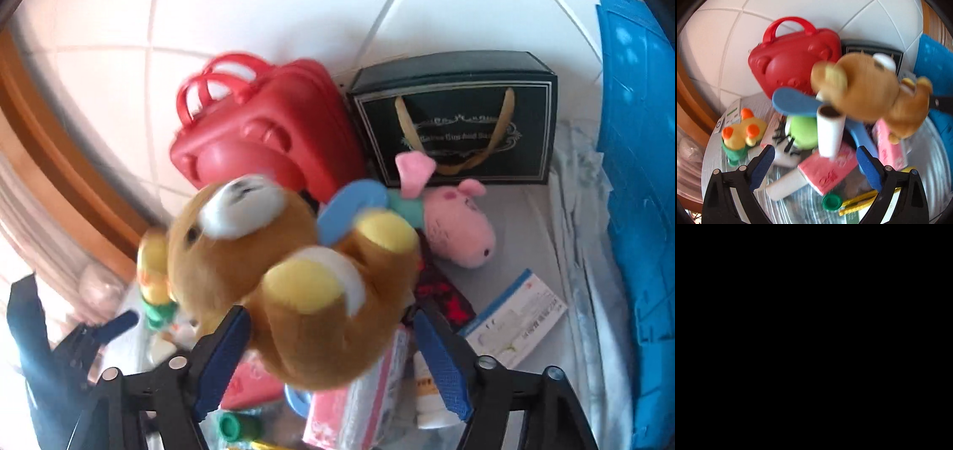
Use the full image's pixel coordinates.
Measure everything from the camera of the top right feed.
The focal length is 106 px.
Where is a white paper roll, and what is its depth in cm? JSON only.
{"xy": [830, 131], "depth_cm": 16.1}
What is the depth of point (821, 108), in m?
0.165
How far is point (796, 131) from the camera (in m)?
0.210
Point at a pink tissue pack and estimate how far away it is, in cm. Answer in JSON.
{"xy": [828, 172], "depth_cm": 18.4}
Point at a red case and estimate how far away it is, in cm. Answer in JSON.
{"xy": [791, 63], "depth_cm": 26.1}
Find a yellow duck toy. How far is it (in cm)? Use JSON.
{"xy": [743, 131], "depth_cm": 25.7}
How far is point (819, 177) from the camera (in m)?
0.180
